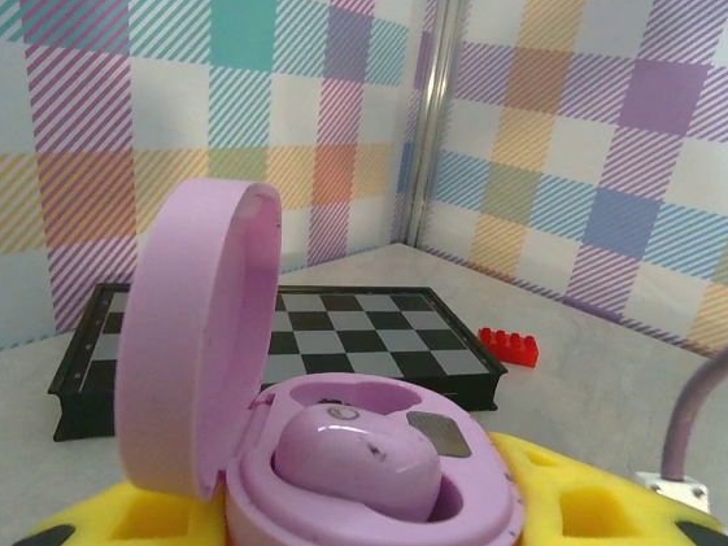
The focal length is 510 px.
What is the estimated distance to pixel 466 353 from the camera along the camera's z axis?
470 millimetres

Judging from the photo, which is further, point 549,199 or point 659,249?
point 549,199

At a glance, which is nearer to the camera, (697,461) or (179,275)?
(179,275)

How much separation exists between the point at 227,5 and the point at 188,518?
579mm

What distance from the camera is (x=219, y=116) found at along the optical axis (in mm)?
573

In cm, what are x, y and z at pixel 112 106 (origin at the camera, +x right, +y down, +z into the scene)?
(-23.7, -15.7, 48.0)

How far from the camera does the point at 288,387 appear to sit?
0.298ft

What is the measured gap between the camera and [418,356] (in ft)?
1.49

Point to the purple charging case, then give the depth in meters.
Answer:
[284,537], 0.053 meters

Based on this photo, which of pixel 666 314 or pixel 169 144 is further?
pixel 666 314

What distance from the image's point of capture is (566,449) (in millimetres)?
422

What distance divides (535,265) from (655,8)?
387mm

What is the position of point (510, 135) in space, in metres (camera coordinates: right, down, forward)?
(0.235, -0.220, 0.814)

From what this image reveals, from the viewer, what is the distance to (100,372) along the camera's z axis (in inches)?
14.54

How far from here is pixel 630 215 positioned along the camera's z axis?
726 mm

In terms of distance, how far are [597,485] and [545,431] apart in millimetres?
411

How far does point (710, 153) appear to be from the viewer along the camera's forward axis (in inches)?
25.66
